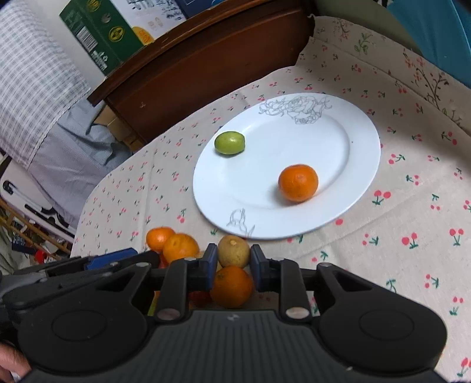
* **camera-to-small orange at (180, 245) distance:** 7.3 in
* **the white plate at (323, 132) depth from viewpoint:** 8.4 in
* **width of the green fruit at (229, 143) in scene:** 1.4 in
